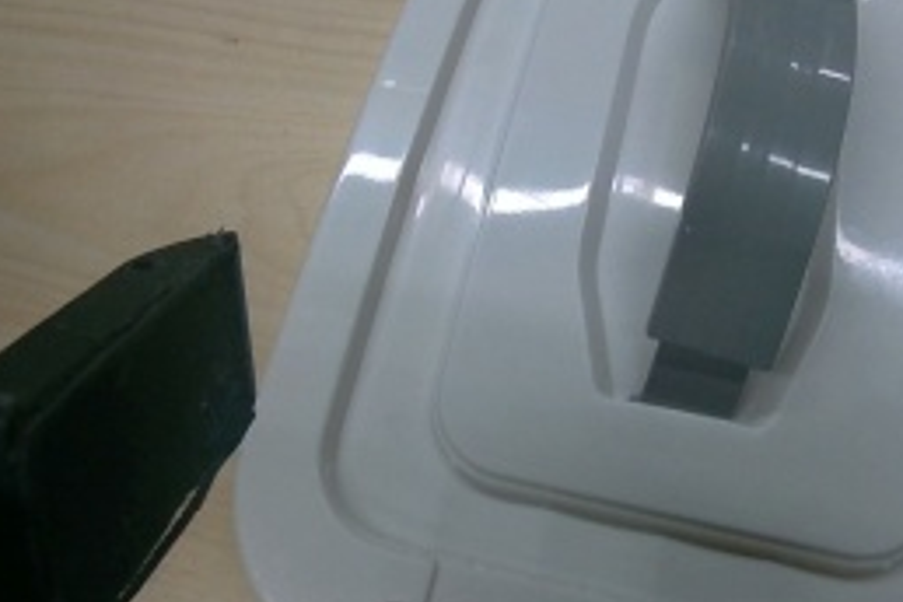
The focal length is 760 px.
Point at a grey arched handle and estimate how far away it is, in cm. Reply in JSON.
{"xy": [764, 180], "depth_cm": 13.5}
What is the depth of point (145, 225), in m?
0.19
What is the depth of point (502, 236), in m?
0.17
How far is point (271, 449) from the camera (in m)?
0.15
